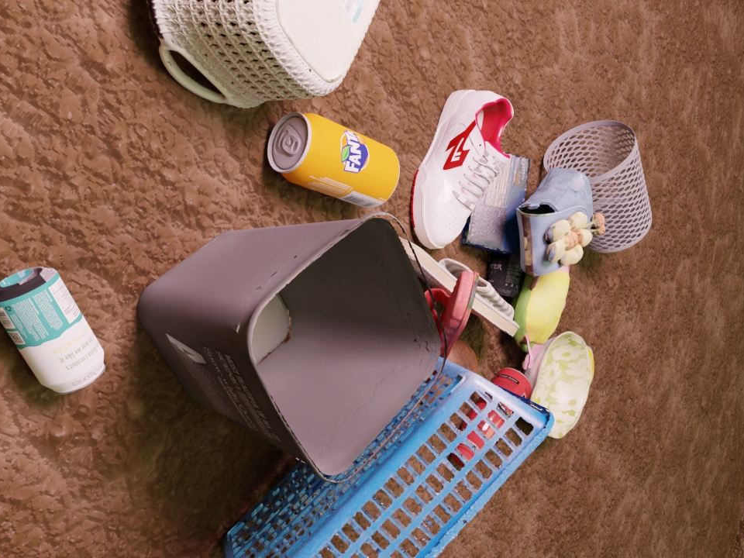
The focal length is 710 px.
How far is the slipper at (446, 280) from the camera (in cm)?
99.4
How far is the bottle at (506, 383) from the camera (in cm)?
112.1
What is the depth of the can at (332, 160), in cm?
81.1
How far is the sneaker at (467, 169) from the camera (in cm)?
98.5
